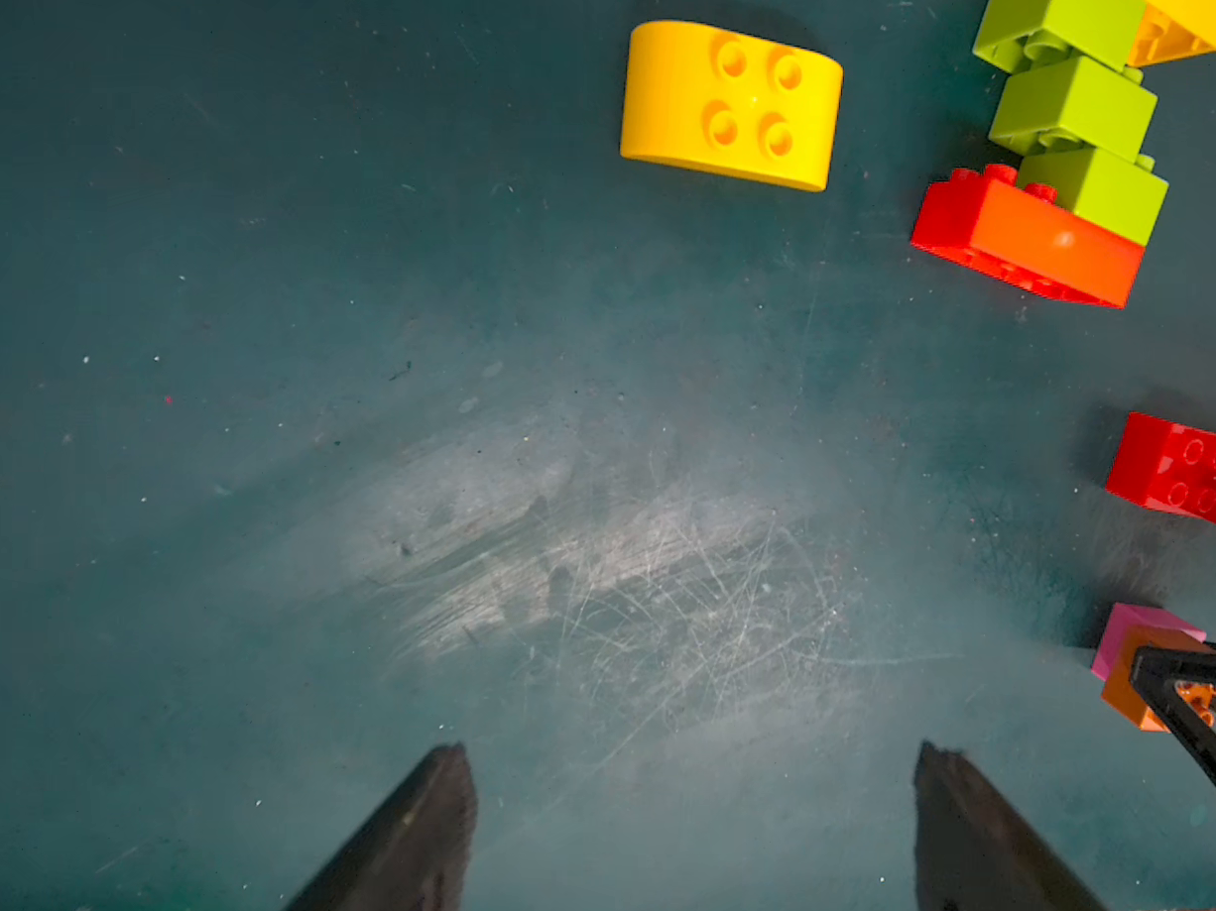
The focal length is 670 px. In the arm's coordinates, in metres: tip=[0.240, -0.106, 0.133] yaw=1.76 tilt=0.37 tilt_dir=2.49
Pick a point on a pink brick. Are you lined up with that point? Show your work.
Pink brick: at (1118, 635)
Spot straight below the gripper: (590, 492)
Gap right in the image ≈ 0.214 m
Gap up in the image ≈ -0.078 m
Image right, in the arm's axes = (cos(yaw), sin(yaw)) = (cos(1.76), sin(1.76)) = (-0.188, 0.982)
Image up, in the arm's axes = (-sin(yaw), cos(yaw)) = (-0.982, -0.188)
Move = gap right × image right + gap up × image up = 0.214 × (-0.188, 0.982) + (-0.078) × (-0.982, -0.188) = (0.036, 0.225) m
Target = tip + move = (0.240, -0.106) + (0.036, 0.225) = (0.276, 0.119) m
Distance to move = √(0.036² + 0.225²) = 0.228 m
Lined up (within 0.02 m)? 0.228 ≥ 0.02, so no
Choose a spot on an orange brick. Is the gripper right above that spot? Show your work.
Orange brick: at (1135, 706)
Spot straight below the gripper: (590, 492)
Gap right in the image ≈ 0.205 m
Gap up in the image ≈ -0.094 m
Image right, in the arm's axes = (cos(yaw), sin(yaw)) = (cos(1.76), sin(1.76)) = (-0.188, 0.982)
Image up, in the arm's axes = (-sin(yaw), cos(yaw)) = (-0.982, -0.188)
Move = gap right × image right + gap up × image up = 0.205 × (-0.188, 0.982) + (-0.094) × (-0.982, -0.188) = (0.054, 0.219) m
Target = tip + move = (0.240, -0.106) + (0.054, 0.219) = (0.294, 0.113) m
Distance to move = √(0.054² + 0.219²) = 0.226 m
Lined up (within 0.02 m)? 0.226 ≥ 0.02, so no
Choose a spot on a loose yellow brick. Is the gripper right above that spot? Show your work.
Loose yellow brick: at (731, 106)
Spot straight below the gripper: (590, 492)
Gap right in the image ≈ 0.039 m
Gap up in the image ≈ 0.106 m
Image right, in the arm's axes = (cos(yaw), sin(yaw)) = (cos(1.76), sin(1.76)) = (-0.188, 0.982)
Image up, in the arm's axes = (-sin(yaw), cos(yaw)) = (-0.982, -0.188)
Move = gap right × image right + gap up × image up = 0.039 × (-0.188, 0.982) + 0.106 × (-0.982, -0.188) = (-0.111, 0.018) m
Target = tip + move = (0.240, -0.106) + (-0.111, 0.018) = (0.129, -0.088) m
Distance to move = √((-0.111)² + 0.018²) = 0.112 m
Lined up (within 0.02 m)? 0.112 ≥ 0.02, so no
